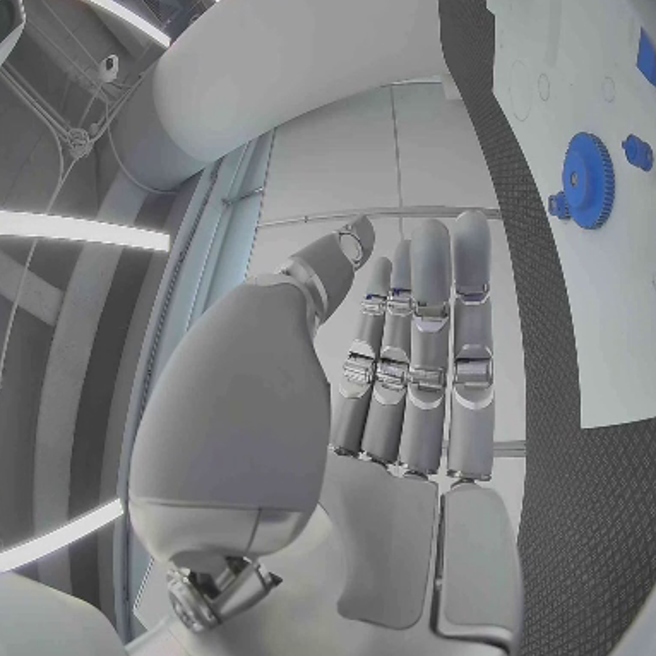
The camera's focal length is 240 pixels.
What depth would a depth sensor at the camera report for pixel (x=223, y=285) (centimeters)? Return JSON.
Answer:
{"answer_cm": 177}
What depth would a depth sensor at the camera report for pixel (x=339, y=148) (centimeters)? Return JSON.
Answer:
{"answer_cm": 130}
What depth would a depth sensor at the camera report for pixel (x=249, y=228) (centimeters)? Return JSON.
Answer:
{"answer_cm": 188}
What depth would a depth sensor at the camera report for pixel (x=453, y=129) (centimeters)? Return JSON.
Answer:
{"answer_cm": 107}
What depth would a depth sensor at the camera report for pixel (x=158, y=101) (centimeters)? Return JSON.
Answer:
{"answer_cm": 97}
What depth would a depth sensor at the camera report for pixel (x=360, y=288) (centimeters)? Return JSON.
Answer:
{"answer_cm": 98}
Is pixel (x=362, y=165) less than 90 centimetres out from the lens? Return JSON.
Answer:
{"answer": false}
